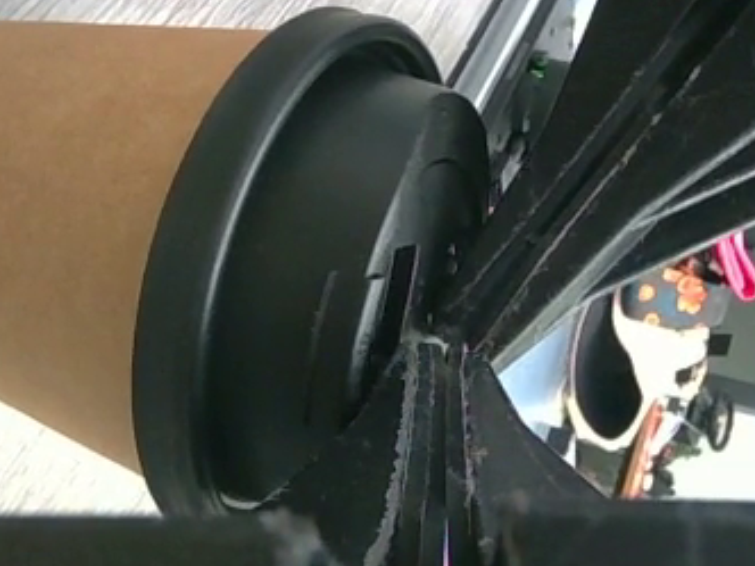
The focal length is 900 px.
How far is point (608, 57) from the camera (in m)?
0.141
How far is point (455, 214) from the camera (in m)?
0.151
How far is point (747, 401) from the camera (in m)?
4.402
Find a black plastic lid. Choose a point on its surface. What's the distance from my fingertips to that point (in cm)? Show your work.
Where the fingertips would meet: at (439, 357), depth ≈ 14.9 cm
Black plastic lid: at (328, 192), depth ≈ 11.9 cm
Ahead = object depth − fingertip depth = 11.9 − 14.9 = -3.0 cm
Right of the fingertips ≈ -1.4 cm
Down from the fingertips ≈ -2.6 cm
Total distance = √(ahead² + right² + down²) = √((-3.0)² + (-1.4)² + (-2.6)²) = 4.2 cm
